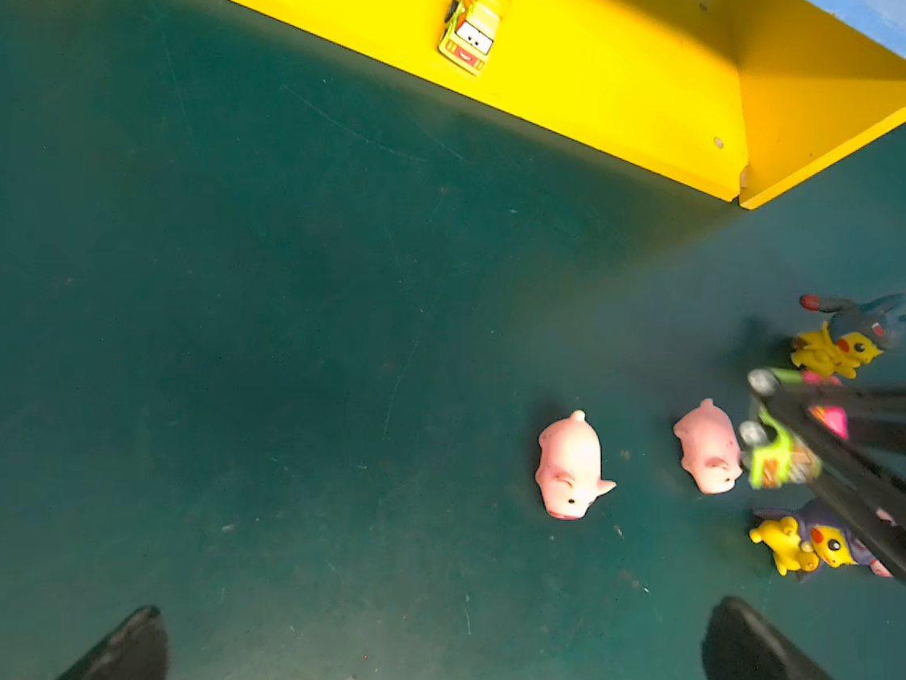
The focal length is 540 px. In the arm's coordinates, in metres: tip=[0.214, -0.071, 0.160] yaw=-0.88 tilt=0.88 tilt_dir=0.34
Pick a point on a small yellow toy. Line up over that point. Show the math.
Small yellow toy: pixel (474, 15)
Spot straight below the gripper: (296, 560)
Error right in the image ≈ 0.068 m
Error up in the image ≈ 0.259 m
Image right, in the arm's axes = (cos(yaw), sin(yaw)) = (cos(-0.88), sin(-0.88)) = (0.637, -0.771)
Image up, in the arm's axes = (-sin(yaw), cos(yaw)) = (0.771, 0.637)
Move = error right * image right + error up * image up = 0.068 * (0.637, -0.771) + 0.259 * (0.771, 0.637) = (0.243, 0.113) m
New position = tip + move = (0.214, -0.071) + (0.243, 0.113) = (0.457, 0.042) m
Length of the move = sqrt(0.243^2 + 0.113^2) = 0.268 m
Already lined up (within 0.02 m)? 0.268 >= 0.02, so no
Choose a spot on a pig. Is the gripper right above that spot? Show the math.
Pig: pixel (570, 480)
Spot straight below the gripper: (296, 560)
Error right in the image ≈ 0.123 m
Error up in the image ≈ 0.031 m
Image right, in the arm's axes = (cos(yaw), sin(yaw)) = (cos(-0.88), sin(-0.88)) = (0.637, -0.771)
Image up, in the arm's axes = (-sin(yaw), cos(yaw)) = (0.771, 0.637)
Move = error right * image right + error up * image up = 0.123 * (0.637, -0.771) + 0.031 * (0.771, 0.637) = (0.102, -0.075) m
New position = tip + move = (0.214, -0.071) + (0.102, -0.075) = (0.316, -0.146) m
Length of the move = sqrt(0.102^2 + (-0.075)^2) = 0.127 m
Lined up (within 0.02 m)? 0.127 >= 0.02, so no
